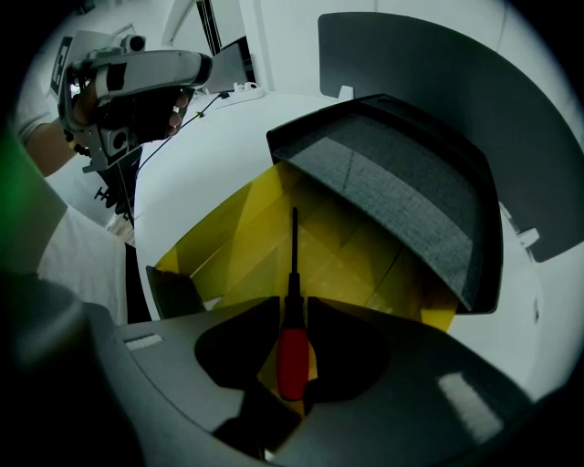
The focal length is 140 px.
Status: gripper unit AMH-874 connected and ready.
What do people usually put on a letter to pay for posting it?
A postage stamp
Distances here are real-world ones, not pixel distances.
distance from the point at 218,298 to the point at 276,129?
Just about 167 millimetres.
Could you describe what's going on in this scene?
A gripper holds a red-handled tool over a yellow, see-through-looking surface beside a dark grey, curved-looking object on a white table. At the upper left, a person's hand is holding a mechanical device. A dark panel stands at the back of the table.
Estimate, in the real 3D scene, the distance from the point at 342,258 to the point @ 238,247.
Roughly 106 millimetres.
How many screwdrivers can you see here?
There is one screwdriver.
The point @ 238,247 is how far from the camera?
Looks like 140 millimetres.
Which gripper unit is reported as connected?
AMH-874
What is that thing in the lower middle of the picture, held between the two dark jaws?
A screwdriver
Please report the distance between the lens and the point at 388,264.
It's about 115 millimetres away.
